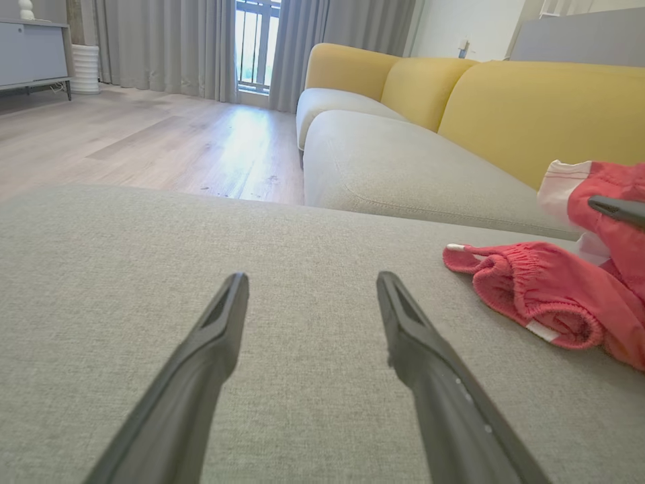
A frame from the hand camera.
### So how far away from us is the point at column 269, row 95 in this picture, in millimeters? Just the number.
3454

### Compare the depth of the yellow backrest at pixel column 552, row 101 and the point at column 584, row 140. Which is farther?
yellow backrest at pixel column 552, row 101

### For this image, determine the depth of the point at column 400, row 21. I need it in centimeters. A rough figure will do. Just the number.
323

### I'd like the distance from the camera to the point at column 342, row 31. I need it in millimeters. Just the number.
3227

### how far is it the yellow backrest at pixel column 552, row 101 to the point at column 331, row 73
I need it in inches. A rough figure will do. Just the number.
79

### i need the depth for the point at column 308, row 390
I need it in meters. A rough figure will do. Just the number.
0.18

